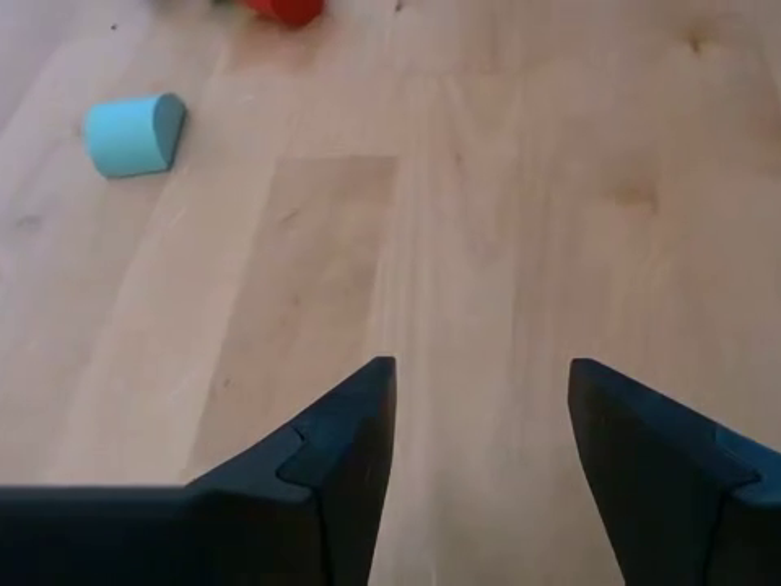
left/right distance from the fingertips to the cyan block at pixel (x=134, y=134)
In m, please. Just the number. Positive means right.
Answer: -0.13
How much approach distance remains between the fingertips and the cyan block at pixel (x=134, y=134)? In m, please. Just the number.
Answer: 0.12
